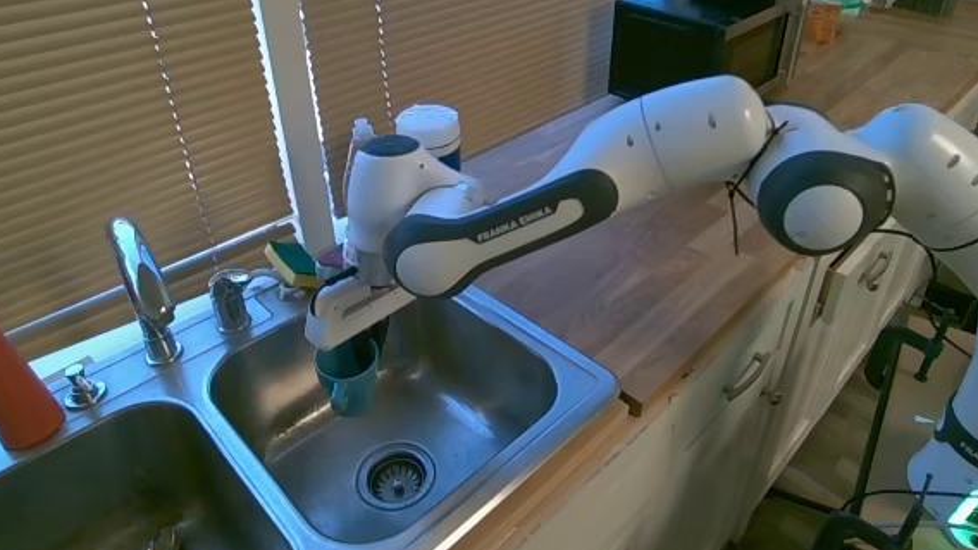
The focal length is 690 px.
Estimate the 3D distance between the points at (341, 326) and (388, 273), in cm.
8.9
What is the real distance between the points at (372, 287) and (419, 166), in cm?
17.8
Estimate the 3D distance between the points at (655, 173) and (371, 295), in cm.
39.7
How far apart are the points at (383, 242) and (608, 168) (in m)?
0.293
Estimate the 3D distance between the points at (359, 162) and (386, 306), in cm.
21.8
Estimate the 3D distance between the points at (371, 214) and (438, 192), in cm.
8.5
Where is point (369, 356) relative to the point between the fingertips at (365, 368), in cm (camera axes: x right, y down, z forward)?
0.9, -2.3, -2.5
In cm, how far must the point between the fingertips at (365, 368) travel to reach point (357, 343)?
5.4
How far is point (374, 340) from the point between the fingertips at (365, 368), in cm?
5.6
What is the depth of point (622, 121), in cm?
71.7
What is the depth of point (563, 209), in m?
0.701
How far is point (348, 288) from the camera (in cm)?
84.6
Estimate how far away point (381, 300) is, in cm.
90.4
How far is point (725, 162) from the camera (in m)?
0.703
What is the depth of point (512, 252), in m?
0.720
